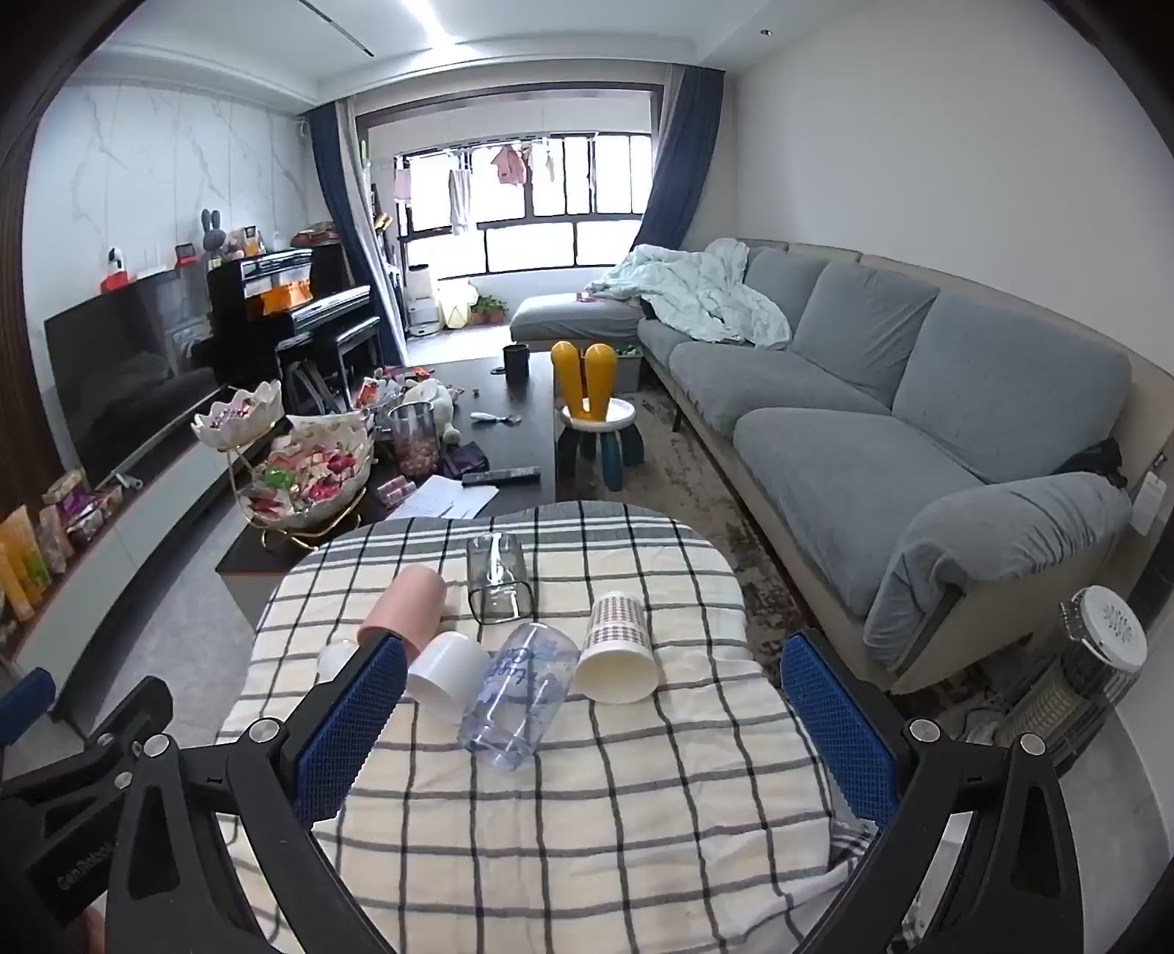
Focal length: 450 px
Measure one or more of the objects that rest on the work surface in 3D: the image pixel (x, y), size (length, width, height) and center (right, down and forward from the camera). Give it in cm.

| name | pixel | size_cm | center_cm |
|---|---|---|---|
| clear blue plastic cup | [526, 682] | [11.7, 5.7, 6.8] | [-5.2, 18.8, 33.6] |
| white cup | [617, 664] | [8.6, 7.0, 6.9] | [2.7, 15.4, 38.8] |

